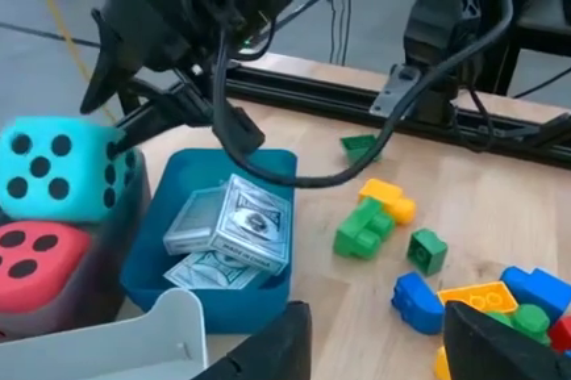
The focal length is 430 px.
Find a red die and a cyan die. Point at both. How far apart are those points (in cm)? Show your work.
Red die: at (9, 268), depth ≈ 29.1 cm
Cyan die: at (53, 163), depth ≈ 32.3 cm
Gap across the image ≈ 7.9 cm
Depth gap = 32.3 - 29.1 = 3.2 cm
Distance = √(gap across the image² + depth gap²) = √(7.9² + 3.2²) = 8.5 cm
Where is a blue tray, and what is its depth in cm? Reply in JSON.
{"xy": [246, 308], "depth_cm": 32.7}
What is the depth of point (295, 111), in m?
0.629
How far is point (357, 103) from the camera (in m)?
0.629
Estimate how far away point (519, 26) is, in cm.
81.4
